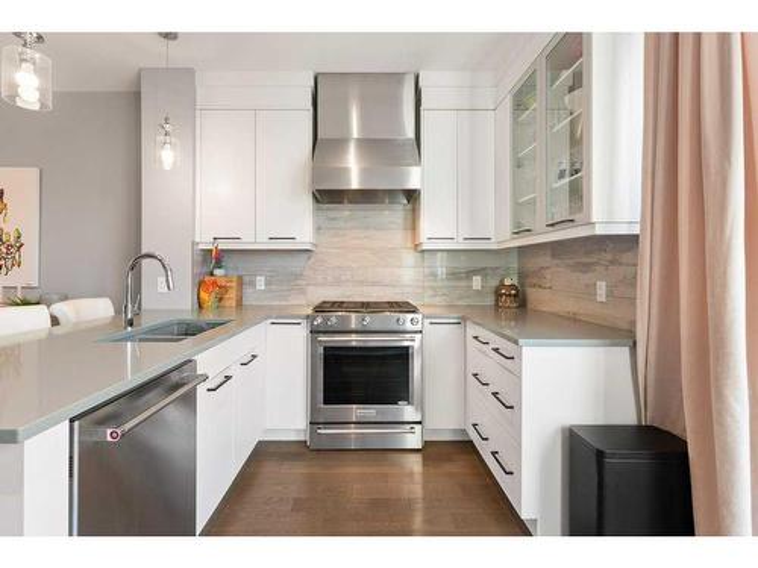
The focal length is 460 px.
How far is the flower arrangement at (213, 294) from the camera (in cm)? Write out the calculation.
Edges: (212, 275), (212, 309)
Real size ~ 23.3 cm
Size in pixels = 309 - 275 = 34 px
Distance = focal length * real size / size in pixels = 460 * 23.3 / 34 = 315.2 cm
